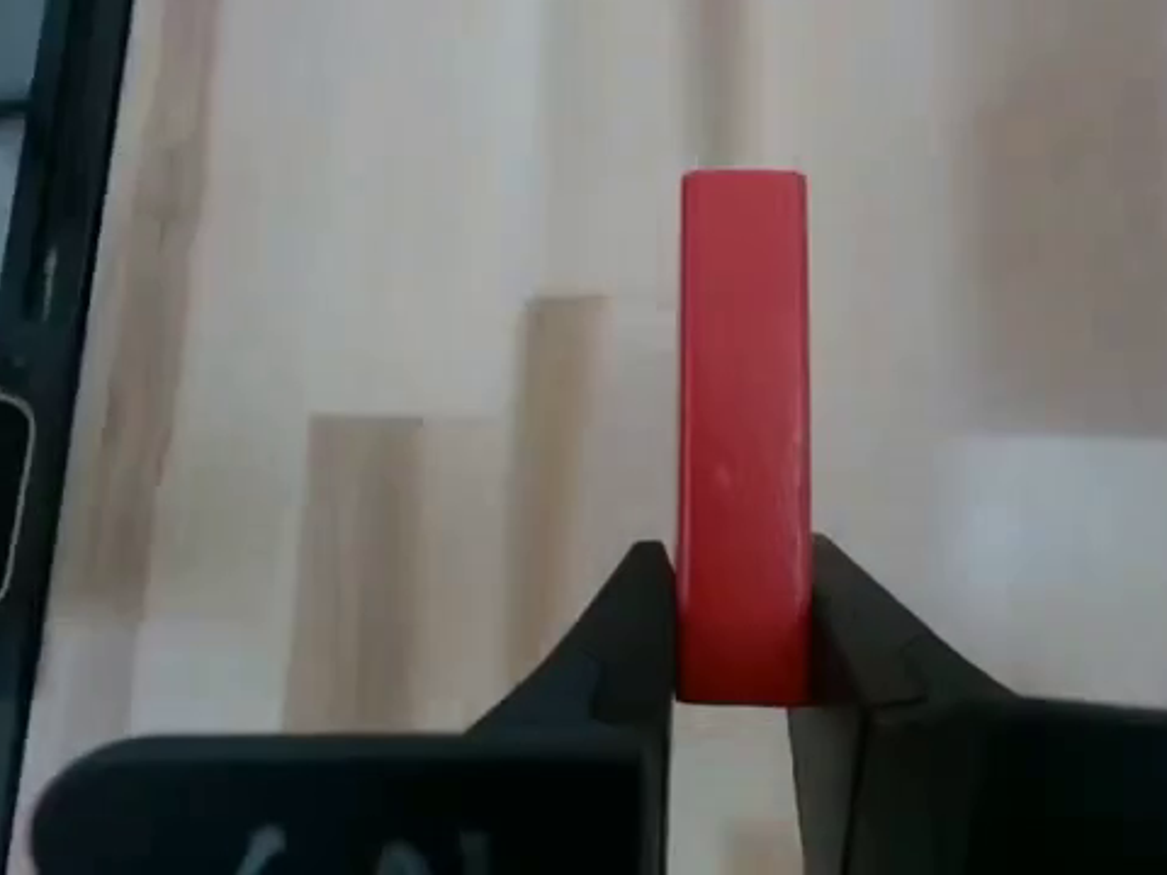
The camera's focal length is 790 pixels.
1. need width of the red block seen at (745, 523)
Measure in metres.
My estimate is 0.014 m.
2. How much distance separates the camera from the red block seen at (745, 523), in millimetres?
The depth is 83 mm.
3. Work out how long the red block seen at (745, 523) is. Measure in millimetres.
Around 58 mm, longest side.
